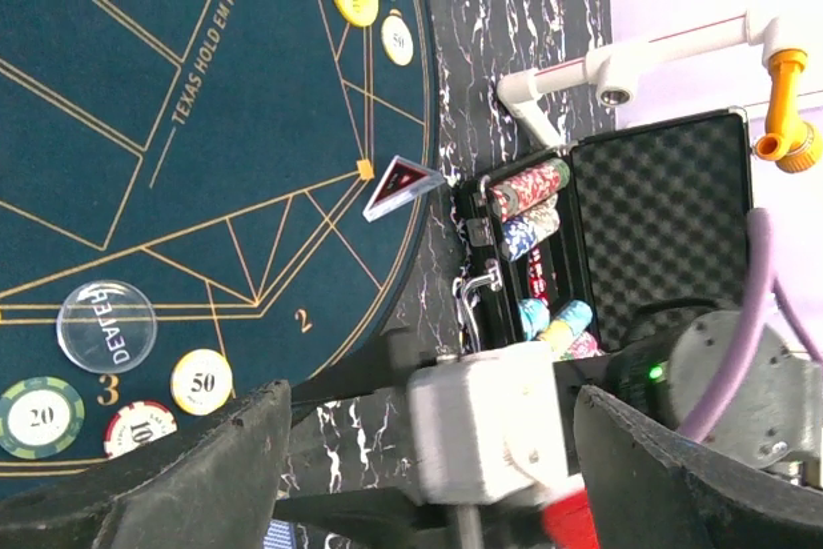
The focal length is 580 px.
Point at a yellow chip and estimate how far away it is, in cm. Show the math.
Location: (203, 373)
Endpoints: (173, 396), (230, 367)
Apparent size = √((230 − 173)² + (396 − 367)²) = 64 px
Actual size ≈ 3.9 cm
Depth = focal length × actual size ÷ apparent size = 580 × 3.9 ÷ 64 = 35.3 cm
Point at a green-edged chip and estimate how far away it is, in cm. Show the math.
Location: (39, 409)
Endpoints: (9, 389), (67, 446)
Apparent size = √((67 − 9)² + (446 − 389)²) = 81 px
Actual size ≈ 3.9 cm
Depth = focal length × actual size ÷ apparent size = 580 × 3.9 ÷ 81 = 27.9 cm
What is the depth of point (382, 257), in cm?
49.3
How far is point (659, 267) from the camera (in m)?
0.752
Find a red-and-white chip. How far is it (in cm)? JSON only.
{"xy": [144, 423], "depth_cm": 32.5}
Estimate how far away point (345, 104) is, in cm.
45.6
